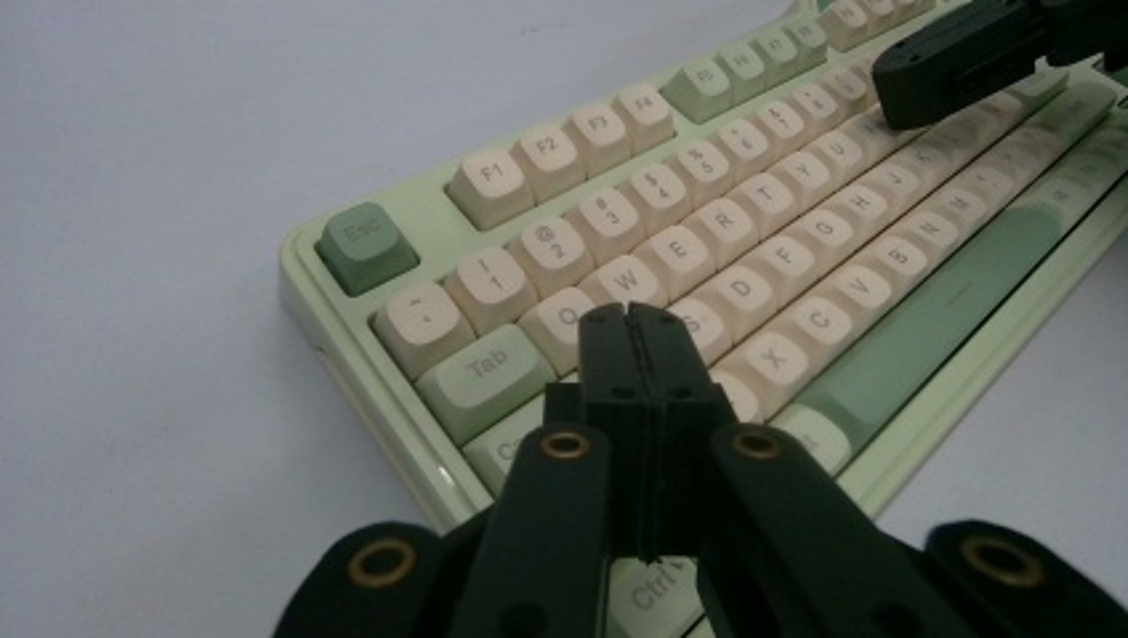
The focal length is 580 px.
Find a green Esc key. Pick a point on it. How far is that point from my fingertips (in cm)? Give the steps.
Where the fingertips would meet: pixel (613, 357), depth ≈ 11.4 cm
Green Esc key: pixel (365, 251), depth ≈ 13.6 cm
Ahead = object depth − fingertip depth = 13.6 − 11.4 = 2.2 cm
Right of the fingertips ≈ -5.7 cm
Down from the fingertips ≈ -2.4 cm
Straight-line distance = √(ahead² + right² + down²) = √(2.2² + (-5.7)² + (-2.4)²) = 6.6 cm
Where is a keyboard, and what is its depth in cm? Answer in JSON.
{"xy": [863, 253], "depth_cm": 16.6}
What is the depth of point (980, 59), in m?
0.174
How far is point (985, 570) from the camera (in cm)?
5.3
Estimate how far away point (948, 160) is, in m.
0.191
